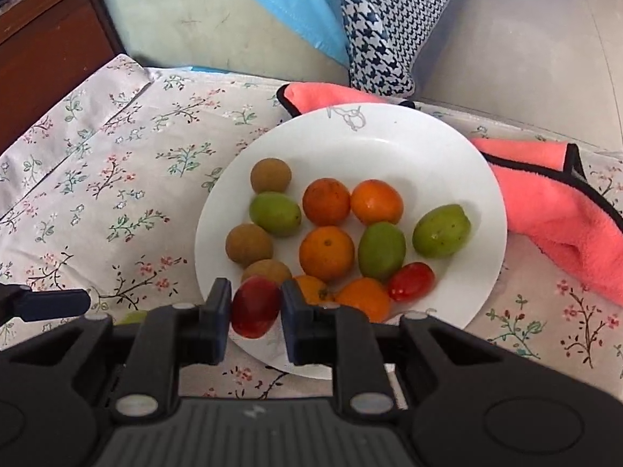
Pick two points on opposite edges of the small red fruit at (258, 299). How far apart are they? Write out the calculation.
Actual size ≈ 2.2 cm
Endpoints: (242, 336), (268, 279)
Size in the image = √((268 − 242)² + (336 − 279)²) = 63 px
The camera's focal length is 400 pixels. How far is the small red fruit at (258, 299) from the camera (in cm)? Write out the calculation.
Distance from the camera = focal length × actual size / size in the image = 400 × 2.2 / 63 = 14.0 cm
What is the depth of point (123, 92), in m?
0.47
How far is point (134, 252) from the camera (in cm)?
29.6
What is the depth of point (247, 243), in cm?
24.4
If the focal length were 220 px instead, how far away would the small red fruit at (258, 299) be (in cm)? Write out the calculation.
Distance from the camera = focal length × actual size / size in the image = 220 × 2.2 / 63 = 7.7 cm
